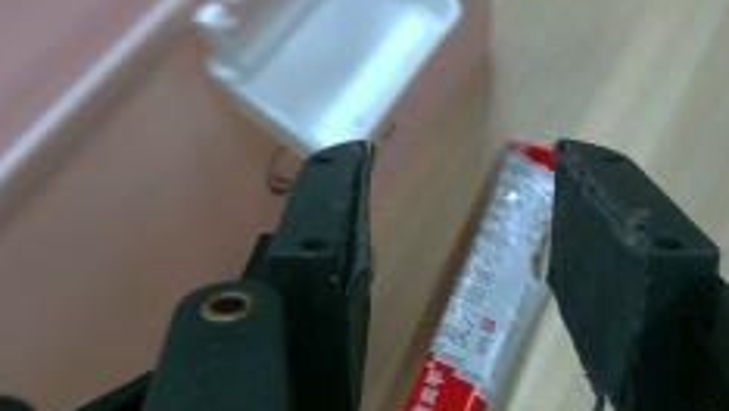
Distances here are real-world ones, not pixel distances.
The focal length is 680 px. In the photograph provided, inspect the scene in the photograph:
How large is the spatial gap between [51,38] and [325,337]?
0.241 meters

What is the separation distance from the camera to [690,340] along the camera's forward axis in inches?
2.73

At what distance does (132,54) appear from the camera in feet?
0.355

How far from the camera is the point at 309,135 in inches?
4.83

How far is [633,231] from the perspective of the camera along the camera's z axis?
7.2 cm

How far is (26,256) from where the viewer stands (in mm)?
110

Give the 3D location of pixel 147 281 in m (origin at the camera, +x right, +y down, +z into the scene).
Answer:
(-0.039, 0.013, 0.125)

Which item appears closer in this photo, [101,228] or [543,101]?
[101,228]

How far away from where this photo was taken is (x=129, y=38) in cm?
10.8

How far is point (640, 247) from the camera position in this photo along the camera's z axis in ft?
0.230

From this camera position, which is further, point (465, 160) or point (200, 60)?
point (465, 160)

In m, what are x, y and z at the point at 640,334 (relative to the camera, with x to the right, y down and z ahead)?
(0.029, 0.014, 0.070)

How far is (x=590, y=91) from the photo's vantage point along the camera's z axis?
242 mm

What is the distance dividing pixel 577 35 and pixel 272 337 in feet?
0.744

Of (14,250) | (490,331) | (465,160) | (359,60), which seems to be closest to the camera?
(14,250)

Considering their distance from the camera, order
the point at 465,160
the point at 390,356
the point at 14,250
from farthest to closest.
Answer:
1. the point at 465,160
2. the point at 390,356
3. the point at 14,250

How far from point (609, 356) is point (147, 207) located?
85 millimetres

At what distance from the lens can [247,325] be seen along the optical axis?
67 millimetres

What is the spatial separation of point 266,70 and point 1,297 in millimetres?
56

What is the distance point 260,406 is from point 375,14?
93mm

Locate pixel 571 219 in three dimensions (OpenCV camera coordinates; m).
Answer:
(0.027, 0.002, 0.086)

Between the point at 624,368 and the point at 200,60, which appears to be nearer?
the point at 624,368

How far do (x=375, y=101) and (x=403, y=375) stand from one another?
0.104 meters
